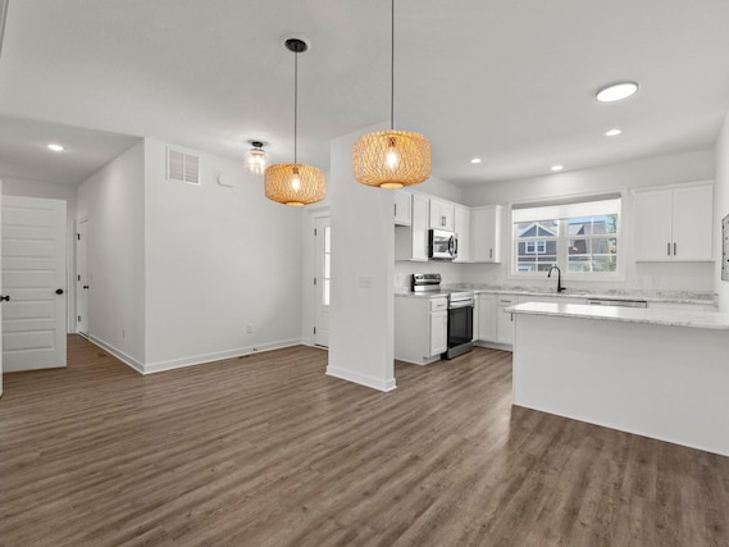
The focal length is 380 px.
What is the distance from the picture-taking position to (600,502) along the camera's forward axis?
2017 mm

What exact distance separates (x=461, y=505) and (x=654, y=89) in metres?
3.41

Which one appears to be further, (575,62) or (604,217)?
(604,217)

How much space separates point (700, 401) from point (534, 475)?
138 cm

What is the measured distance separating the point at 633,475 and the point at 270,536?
2.13 metres

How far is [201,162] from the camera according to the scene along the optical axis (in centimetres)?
491

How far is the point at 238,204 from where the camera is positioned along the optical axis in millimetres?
5302

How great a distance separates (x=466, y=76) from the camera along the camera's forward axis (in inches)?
114

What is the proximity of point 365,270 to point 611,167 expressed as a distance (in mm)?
3842

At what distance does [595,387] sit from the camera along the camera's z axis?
3.04m

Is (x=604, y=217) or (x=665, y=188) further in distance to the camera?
(x=604, y=217)

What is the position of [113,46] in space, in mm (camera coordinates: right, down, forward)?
(-1660, -1502, 2554)

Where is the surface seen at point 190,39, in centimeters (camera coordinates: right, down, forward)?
(-112, -150, 247)

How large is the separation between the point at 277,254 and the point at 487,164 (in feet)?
10.8

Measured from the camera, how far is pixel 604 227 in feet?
17.6

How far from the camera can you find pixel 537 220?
235 inches

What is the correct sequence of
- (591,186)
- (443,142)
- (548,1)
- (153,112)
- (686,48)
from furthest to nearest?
(591,186) → (443,142) → (153,112) → (686,48) → (548,1)

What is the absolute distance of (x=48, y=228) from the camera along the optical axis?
4.66 meters

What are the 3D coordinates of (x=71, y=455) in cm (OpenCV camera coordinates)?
(-193, 120, 254)

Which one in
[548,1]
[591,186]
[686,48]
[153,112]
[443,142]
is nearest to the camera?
[548,1]

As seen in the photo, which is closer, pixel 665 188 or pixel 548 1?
pixel 548 1

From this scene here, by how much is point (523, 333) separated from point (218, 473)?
2.64 metres

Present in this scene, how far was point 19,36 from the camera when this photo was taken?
245 centimetres
